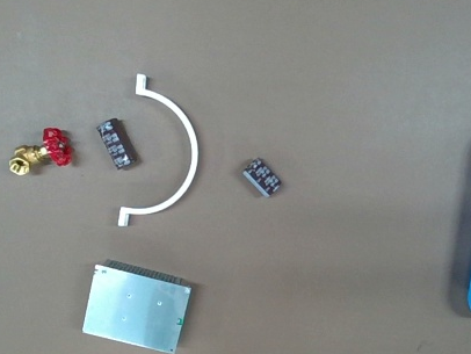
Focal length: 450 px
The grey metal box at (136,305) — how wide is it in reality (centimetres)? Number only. 12.9
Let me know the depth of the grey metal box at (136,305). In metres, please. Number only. 0.603
